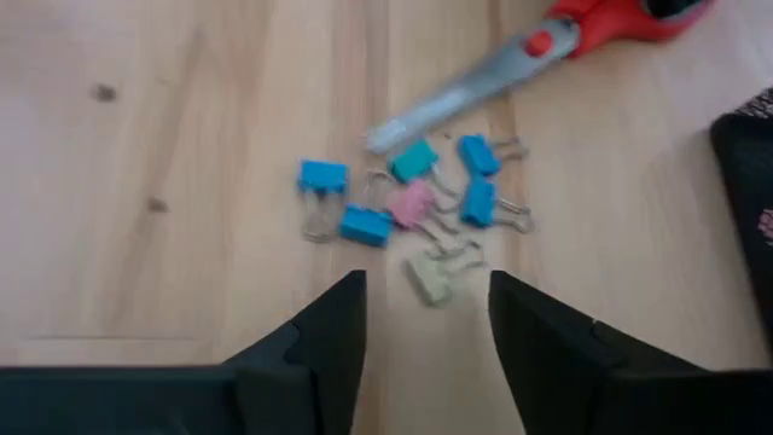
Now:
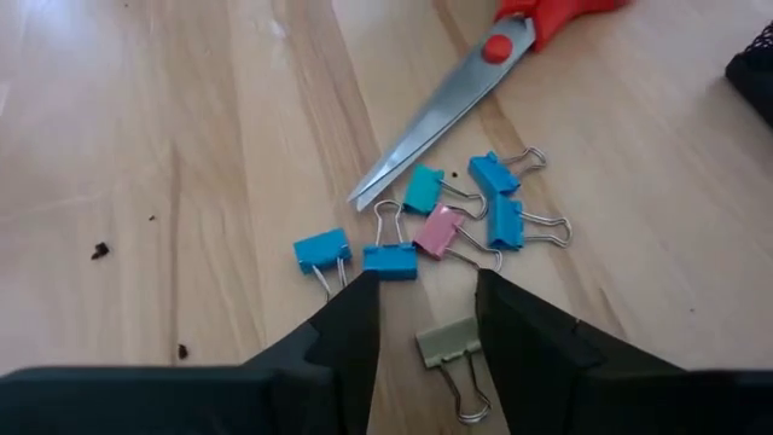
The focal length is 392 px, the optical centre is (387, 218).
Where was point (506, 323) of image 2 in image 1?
on the gripper
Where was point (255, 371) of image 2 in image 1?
on the gripper
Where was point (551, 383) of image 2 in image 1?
on the gripper
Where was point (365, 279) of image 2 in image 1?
on the gripper
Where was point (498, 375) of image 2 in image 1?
on the gripper
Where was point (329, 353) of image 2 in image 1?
on the gripper
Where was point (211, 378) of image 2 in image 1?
on the gripper
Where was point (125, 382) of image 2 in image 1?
on the gripper
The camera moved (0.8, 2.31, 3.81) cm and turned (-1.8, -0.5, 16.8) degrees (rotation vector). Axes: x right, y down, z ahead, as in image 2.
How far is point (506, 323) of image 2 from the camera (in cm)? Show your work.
In image 1: it moves with the camera, so can't triangulate
Estimated depth ≈ 8.3 cm
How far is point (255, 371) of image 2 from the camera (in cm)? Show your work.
In image 1: it moves with the camera, so can't triangulate
Estimated depth ≈ 3.5 cm
